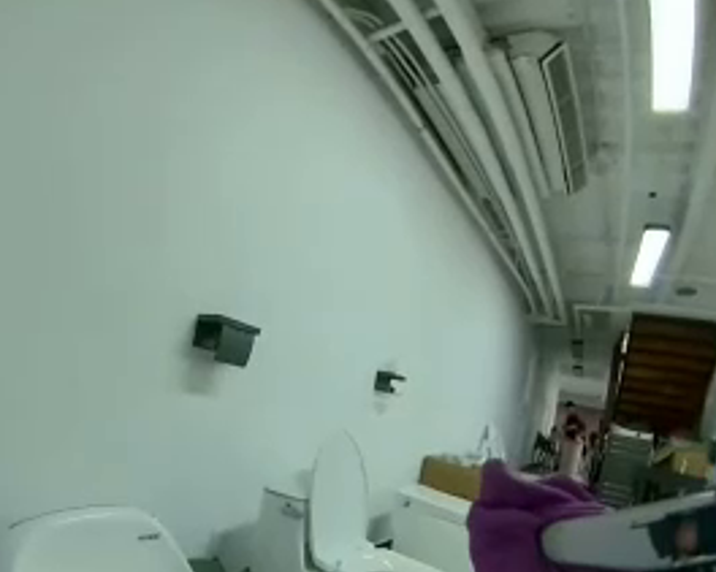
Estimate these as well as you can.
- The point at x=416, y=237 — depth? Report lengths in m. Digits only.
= 2.41
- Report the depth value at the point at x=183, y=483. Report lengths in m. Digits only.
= 1.06
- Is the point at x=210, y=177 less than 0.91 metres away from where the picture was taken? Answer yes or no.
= No
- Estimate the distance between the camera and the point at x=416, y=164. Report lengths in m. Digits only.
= 2.43
